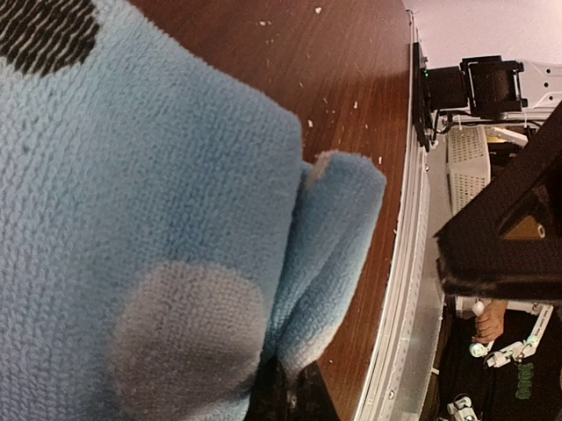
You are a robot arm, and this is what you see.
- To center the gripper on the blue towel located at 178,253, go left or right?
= left
